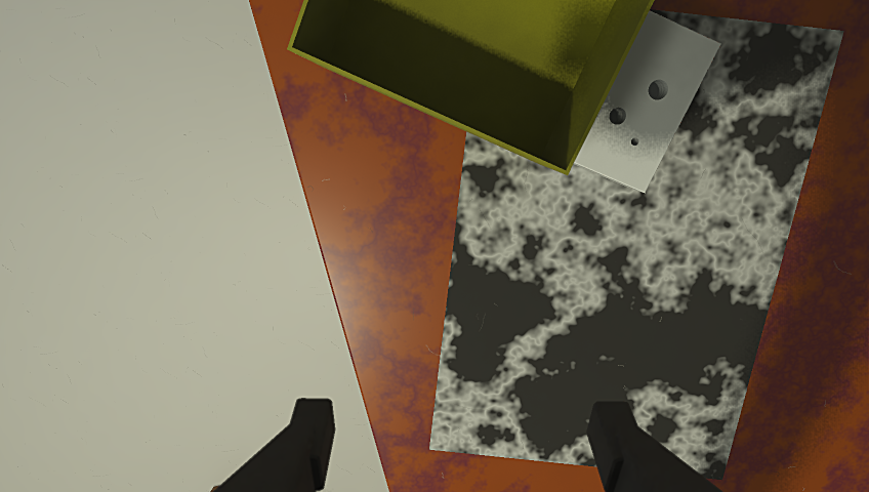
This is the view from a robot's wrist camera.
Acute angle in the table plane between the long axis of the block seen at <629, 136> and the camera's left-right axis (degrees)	68
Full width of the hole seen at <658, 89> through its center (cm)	1.2
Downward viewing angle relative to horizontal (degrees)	77
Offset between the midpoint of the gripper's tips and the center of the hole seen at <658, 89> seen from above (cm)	15.6
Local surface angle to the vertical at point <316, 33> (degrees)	0
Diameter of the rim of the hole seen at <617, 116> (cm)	1.0
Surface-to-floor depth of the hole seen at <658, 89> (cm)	1.3
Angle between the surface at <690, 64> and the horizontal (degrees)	0
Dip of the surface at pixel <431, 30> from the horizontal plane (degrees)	0
